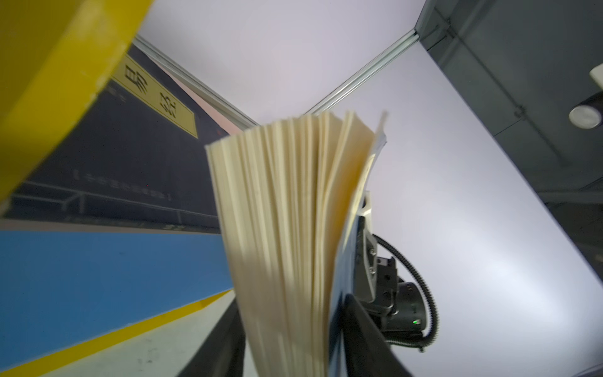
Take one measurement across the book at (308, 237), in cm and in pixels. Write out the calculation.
True size ≈ 7.2 cm
Edges: (288, 119), (328, 348)
Apparent size = √((328 - 288)² + (348 - 119)²) = 232 px
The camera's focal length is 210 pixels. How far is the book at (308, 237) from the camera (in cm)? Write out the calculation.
Depth = focal length × true size / apparent size = 210 × 7.2 / 232 = 6.5 cm
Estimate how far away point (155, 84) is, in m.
0.17
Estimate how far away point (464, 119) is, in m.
0.63
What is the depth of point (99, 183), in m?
0.10
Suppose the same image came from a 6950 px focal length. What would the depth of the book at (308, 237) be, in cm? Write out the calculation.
Depth = focal length × true size / apparent size = 6950 × 7.2 / 232 = 215.7 cm
